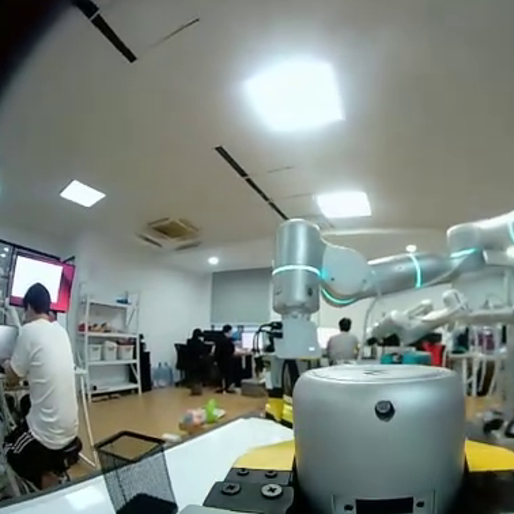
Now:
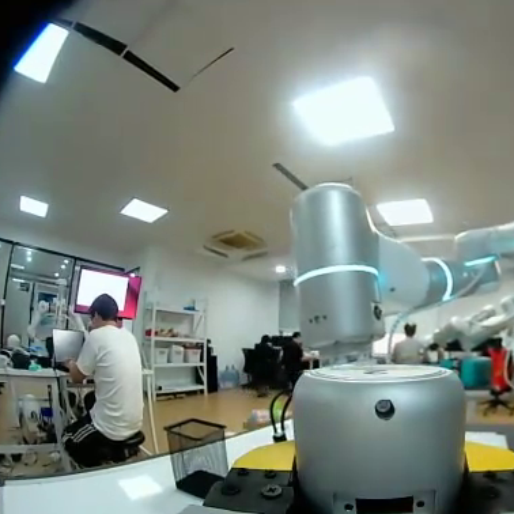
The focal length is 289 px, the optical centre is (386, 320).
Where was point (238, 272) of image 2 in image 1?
[171, 263]
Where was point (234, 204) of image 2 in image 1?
[172, 190]
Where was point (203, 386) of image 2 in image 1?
[137, 385]
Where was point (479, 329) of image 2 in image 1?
[419, 324]
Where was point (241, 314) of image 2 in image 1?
[173, 307]
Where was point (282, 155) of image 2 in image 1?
[225, 138]
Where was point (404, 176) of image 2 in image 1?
[347, 167]
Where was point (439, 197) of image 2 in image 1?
[380, 192]
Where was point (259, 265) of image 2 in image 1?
[192, 256]
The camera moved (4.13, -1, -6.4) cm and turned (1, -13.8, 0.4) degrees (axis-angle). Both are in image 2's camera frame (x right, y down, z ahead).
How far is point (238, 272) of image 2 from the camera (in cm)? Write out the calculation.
Match in image 1: (171, 263)
Lens distortion: too large to triangulate
Depth ≈ 530.1 cm
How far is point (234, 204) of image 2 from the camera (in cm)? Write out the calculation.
Match in image 1: (172, 190)
Lens distortion: too large to triangulate
Depth ≈ 292.3 cm
